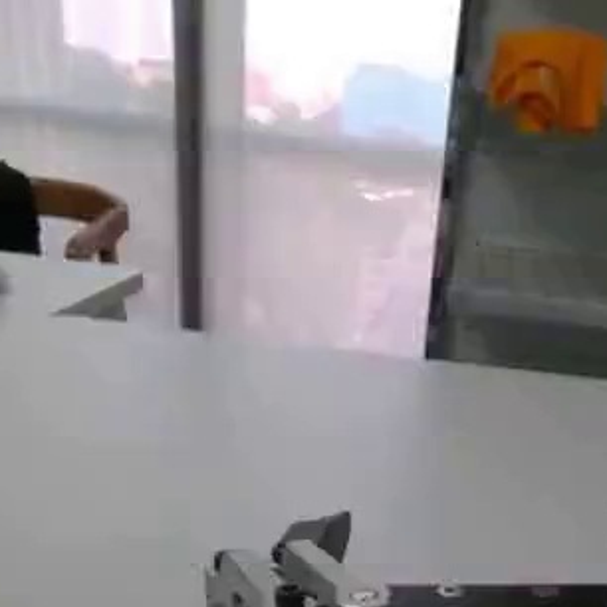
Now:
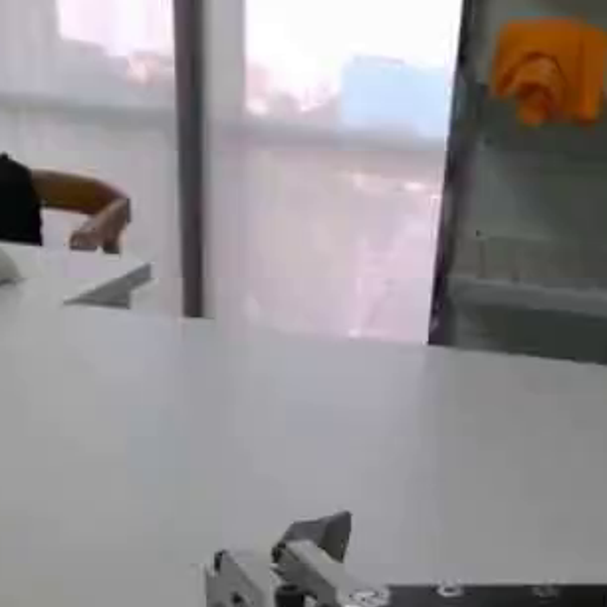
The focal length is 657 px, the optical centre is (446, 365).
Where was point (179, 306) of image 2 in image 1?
[176, 313]
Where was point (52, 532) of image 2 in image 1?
[25, 557]
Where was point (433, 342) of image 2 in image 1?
[431, 353]
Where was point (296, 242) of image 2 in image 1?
[295, 250]
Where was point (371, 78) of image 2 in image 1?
[371, 86]
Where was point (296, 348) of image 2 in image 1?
[288, 360]
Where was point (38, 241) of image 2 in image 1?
[35, 248]
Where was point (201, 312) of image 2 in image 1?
[198, 320]
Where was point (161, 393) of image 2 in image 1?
[147, 408]
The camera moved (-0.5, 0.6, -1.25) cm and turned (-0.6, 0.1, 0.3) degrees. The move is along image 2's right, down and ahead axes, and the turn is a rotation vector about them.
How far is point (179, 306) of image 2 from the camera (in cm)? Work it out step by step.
Match in image 1: (176, 313)
Lens distortion: small
Corrected for the turn = (176, 313) rotated by (0.6, -0.1, -0.3) degrees = (174, 307)
Shift in x = 174 − 179 = -5 px, too small to triangulate
Estimated depth ≈ 184.6 cm
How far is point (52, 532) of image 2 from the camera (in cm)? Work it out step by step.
Match in image 1: (25, 557)
Lens distortion: small
Corrected for the turn = (25, 557) rotated by (0.6, -0.1, -0.3) degrees = (26, 552)
Shift in x = 26 − 52 = -26 px
Pixels from centre = 26 − 446 = -420 px
Depth = (focal length × move right − pixels from centre × move ahead) ÷ shift = (657 × (-0.5) − (-420) × (-1.25)) ÷ (-26) = (-328.5 − 525) ÷ (-26) = -853.5 ÷ (-26) = 32.8 cm
